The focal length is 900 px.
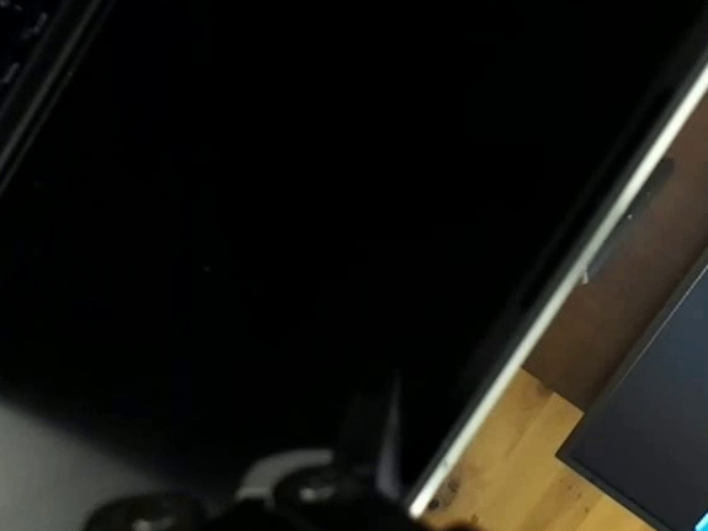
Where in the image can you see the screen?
(269, 155)

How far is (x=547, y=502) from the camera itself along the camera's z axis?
7.295 feet

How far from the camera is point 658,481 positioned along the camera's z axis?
151.2 cm

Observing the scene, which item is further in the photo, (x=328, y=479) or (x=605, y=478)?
(x=605, y=478)

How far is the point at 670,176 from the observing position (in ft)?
4.662

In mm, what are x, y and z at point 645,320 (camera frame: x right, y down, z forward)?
(503, 95, 1504)

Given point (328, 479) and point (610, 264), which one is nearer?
point (328, 479)

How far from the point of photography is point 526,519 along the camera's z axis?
2.275 m

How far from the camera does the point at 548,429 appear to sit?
7.102 feet

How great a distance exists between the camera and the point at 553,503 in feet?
7.260

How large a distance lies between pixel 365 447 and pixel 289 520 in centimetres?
1.9

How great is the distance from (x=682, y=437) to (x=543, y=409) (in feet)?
2.305

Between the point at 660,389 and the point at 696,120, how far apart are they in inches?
17.90

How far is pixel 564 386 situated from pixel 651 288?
27.6 centimetres

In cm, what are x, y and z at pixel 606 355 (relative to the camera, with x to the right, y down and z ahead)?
(45.3, 16.1, 157.4)

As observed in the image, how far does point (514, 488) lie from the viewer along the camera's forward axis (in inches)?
89.66

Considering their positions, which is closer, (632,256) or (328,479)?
(328,479)

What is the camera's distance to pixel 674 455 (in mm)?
1481
